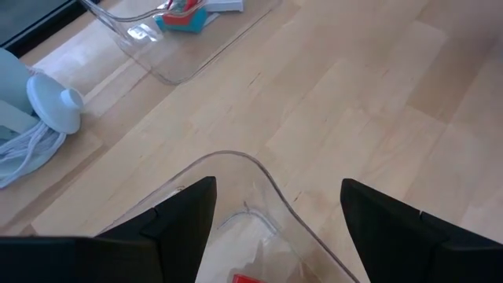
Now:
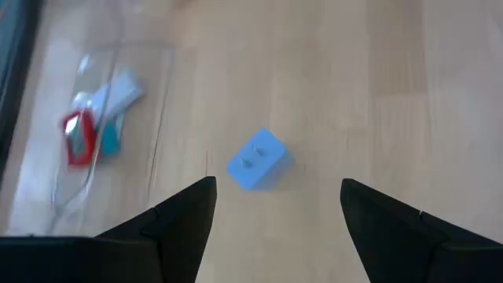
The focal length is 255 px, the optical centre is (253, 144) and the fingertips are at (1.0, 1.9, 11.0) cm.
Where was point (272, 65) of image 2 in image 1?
[346, 46]
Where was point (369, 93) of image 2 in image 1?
[406, 100]
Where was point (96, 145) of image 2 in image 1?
[189, 10]
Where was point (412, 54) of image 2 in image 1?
[452, 93]
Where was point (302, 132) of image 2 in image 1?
[338, 98]
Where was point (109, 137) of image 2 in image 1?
[200, 17]
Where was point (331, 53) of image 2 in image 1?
[394, 60]
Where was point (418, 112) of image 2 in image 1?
[433, 132]
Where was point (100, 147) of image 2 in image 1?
[190, 14]
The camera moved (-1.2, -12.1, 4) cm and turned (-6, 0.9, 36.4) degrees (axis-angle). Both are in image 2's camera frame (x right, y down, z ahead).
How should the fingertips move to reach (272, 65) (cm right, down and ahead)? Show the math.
In image 1: (346, 46)
Lens distortion: small
Corrected for the turn = (346, 46) rotated by (6, -0.9, -36.4) degrees = (258, -22)
Parallax in y = -22 - 65 = -87 px
Pixels from centre = -22 - 144 = -166 px
Depth = (focal length * move down - pixels from centre * move ahead) / parallax = (255 * (-12.1) - (-166) * 4) / (-87) = (-3085.5 - (-664)) / (-87) = -2421.5 / (-87) = 27.8 cm
Right of the camera = (x - centre x) * depth / focal length = (272 - 253) * 27.8 / 255 = 2.1 cm
Down from the camera = (y - centre y) * depth / focal length = (65 - 144) * 27.8 / 255 = -8.6 cm
From the fingertips = (right, down, depth) - fingertips = (2.1, -8.6, 27.8) - (1.0, 1.9, 11.0) = (1.1, -10.5, 16.8) cm
Between the fingers? no
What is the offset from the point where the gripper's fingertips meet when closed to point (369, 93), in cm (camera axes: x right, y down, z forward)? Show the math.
In image 1: (406, 100)
Lens distortion: small
Corrected for the turn = (406, 100) rotated by (6, -0.9, -36.4) degrees = (341, -11)
Parallax in y = -11 - 93 = -104 px
Pixels from centre = -11 - 144 = -155 px
Depth = (focal length * move down - pixels from centre * move ahead) / parallax = (255 * (-12.1) - (-155) * 4) / (-104) = (-3085.5 - (-620)) / (-104) = -2465.5 / (-104) = 23.7 cm
Right of the camera = (x - centre x) * depth / focal length = (369 - 253) * 23.7 / 255 = 10.8 cm
Down from the camera = (y - centre y) * depth / focal length = (93 - 144) * 23.7 / 255 = -4.7 cm
From the fingertips = (right, down, depth) - fingertips = (10.8, -4.7, 23.7) - (1.0, 1.9, 11.0) = (9.8, -6.6, 12.7) cm
Between the fingers? no
